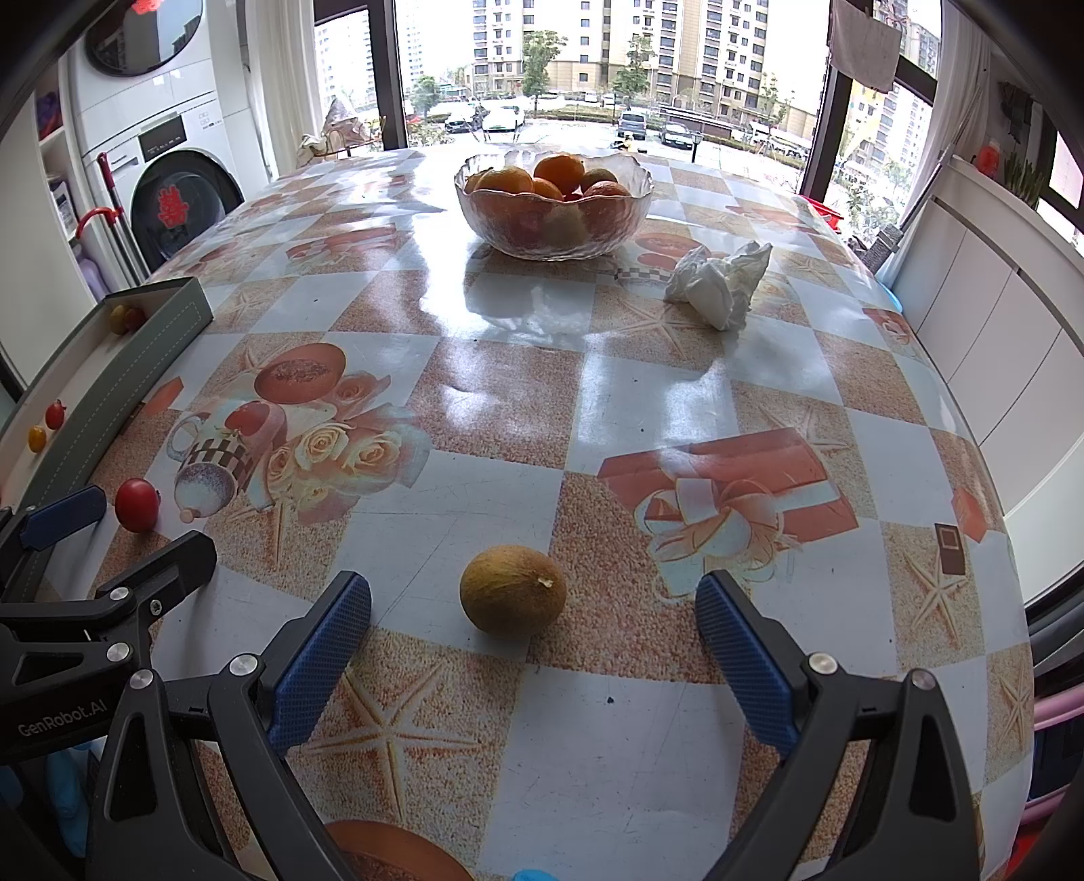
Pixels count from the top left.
**Compared with the right side of the image, does the left side show less or more of the whole crumpled tissue?**
less

**Viewed from the camera, which direction does the yellow-brown melon move if it trades places with the whole crumpled tissue: left or right?**
right

**Would the whole crumpled tissue need a longer hook than the yellow-brown melon to pull it in to the camera?**
yes

**Consider two claims. First: the whole crumpled tissue is farther from the lens than the yellow-brown melon. Second: the yellow-brown melon is farther from the lens than the whole crumpled tissue. Which one is correct, the second claim or the first claim?**
the first claim

